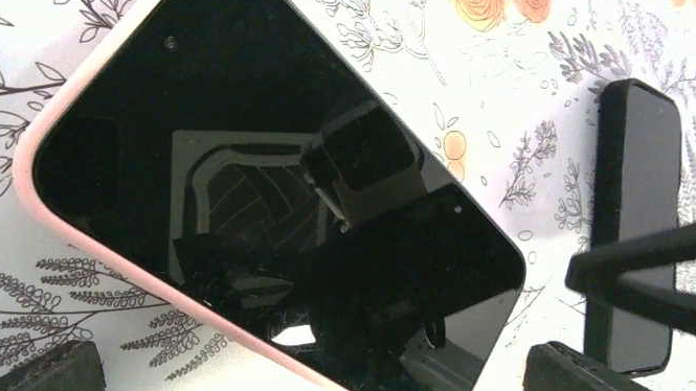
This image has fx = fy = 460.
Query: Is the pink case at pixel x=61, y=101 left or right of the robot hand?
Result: Left
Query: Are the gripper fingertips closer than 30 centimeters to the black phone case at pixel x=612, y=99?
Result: Yes
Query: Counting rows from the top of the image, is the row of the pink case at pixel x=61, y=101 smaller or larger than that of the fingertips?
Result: Smaller
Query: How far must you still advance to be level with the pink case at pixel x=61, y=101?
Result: 0.5 inches
